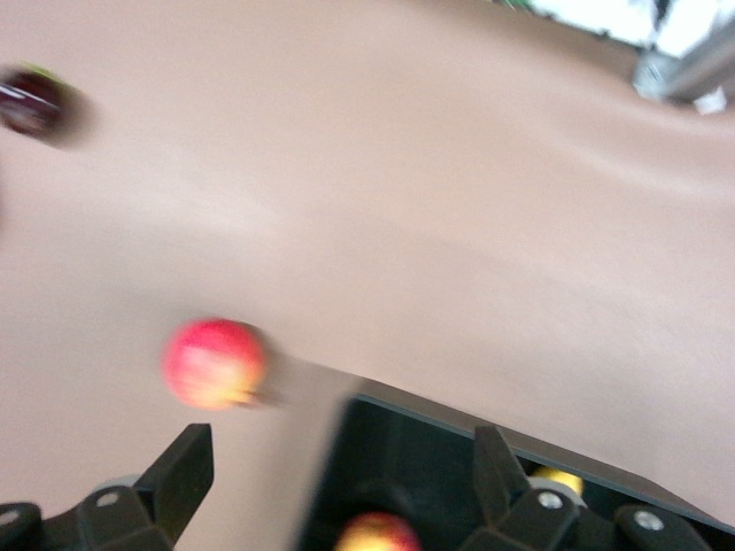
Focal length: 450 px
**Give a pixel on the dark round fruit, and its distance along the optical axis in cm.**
35,103, 39.6 cm

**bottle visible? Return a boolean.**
False

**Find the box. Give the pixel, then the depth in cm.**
448,454, 42.1 cm

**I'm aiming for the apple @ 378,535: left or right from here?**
Right.

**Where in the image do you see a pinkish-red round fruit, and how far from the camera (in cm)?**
215,363, 36.3 cm

